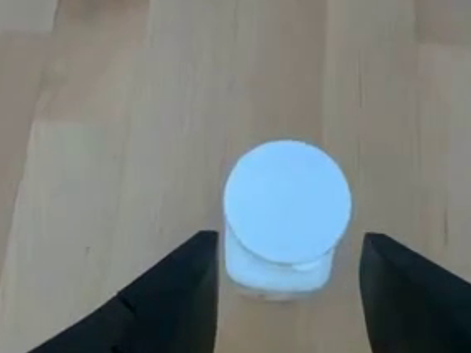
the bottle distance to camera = 16.2 cm.
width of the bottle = 3.8 cm.
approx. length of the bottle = 5.4 cm.
